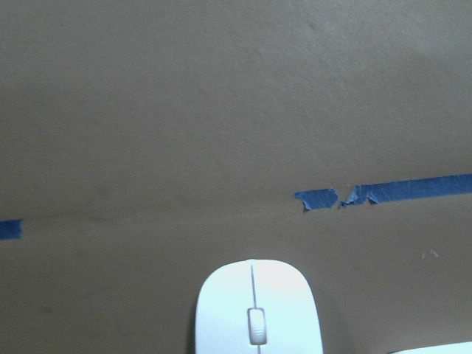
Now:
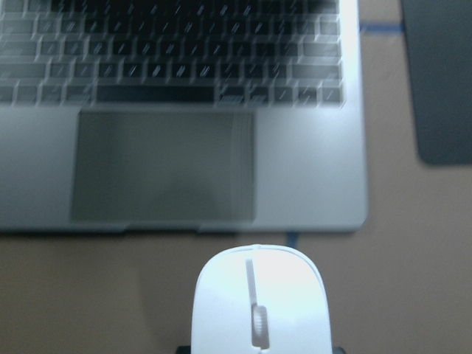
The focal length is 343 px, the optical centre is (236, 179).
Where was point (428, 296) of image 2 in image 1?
out of view
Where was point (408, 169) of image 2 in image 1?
out of view
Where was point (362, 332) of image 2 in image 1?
out of view
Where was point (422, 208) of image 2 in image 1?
out of view
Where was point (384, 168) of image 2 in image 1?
out of view
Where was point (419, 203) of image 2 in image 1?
out of view
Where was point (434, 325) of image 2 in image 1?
out of view
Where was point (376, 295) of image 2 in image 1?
out of view
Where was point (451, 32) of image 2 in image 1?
out of view
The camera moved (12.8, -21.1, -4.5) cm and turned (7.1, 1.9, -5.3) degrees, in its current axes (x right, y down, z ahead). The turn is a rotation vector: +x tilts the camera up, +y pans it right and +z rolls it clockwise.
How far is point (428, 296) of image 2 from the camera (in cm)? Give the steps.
Match in image 1: out of view, so can't triangulate
Estimated depth ≈ 25.4 cm
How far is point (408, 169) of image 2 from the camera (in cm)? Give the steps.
Match in image 1: out of view, so can't triangulate
Estimated depth ≈ 27.0 cm
